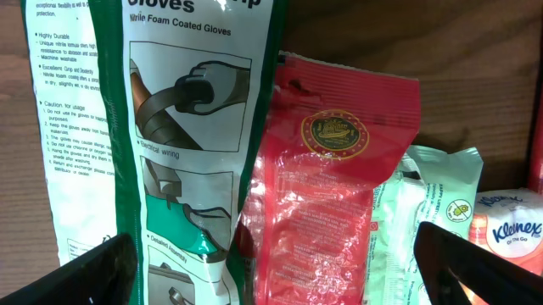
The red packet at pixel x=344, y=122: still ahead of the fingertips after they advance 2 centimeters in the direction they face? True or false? True.
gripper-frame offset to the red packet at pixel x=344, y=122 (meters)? 0.033 meters right; 0.032 meters up; 0.046 meters forward.
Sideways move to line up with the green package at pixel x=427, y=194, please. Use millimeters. 84 millimeters right.
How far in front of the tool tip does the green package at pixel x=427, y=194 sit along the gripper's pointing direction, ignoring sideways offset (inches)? Approx. 2.0 inches.
